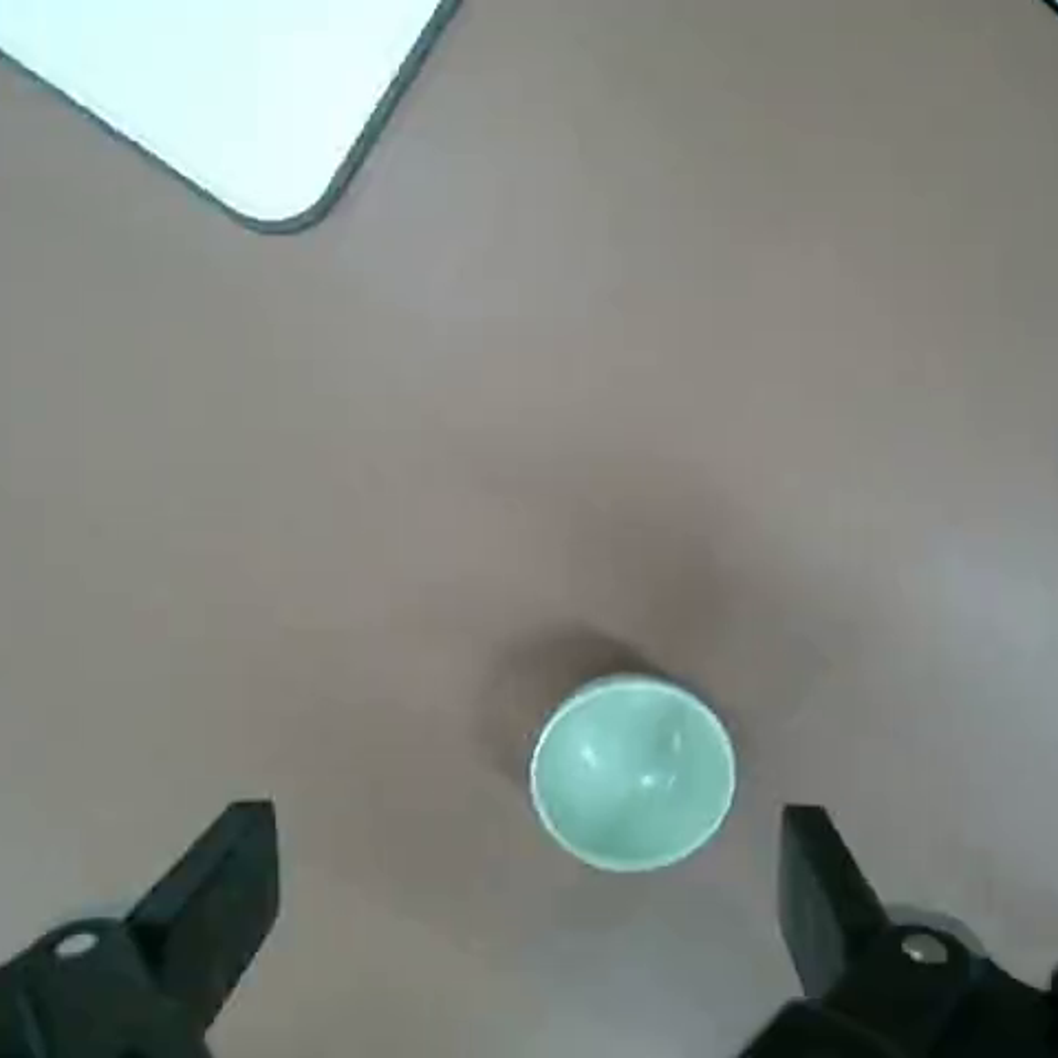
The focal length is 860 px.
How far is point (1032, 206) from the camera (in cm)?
49.4
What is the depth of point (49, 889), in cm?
56.8
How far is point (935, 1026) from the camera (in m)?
0.083
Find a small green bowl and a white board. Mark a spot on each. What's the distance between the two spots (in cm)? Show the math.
Small green bowl: at (635, 774), depth ≈ 53.9 cm
White board: at (225, 78), depth ≈ 46.6 cm
Offset in the image plane ≈ 46.3 cm
Depth offset = 53.9 - 46.6 = 7.3 cm
Straight-line distance = sqrt(offset in the image plane^2 + depth offset^2) = sqrt(46.3^2 + 7.3^2) = 46.9 cm
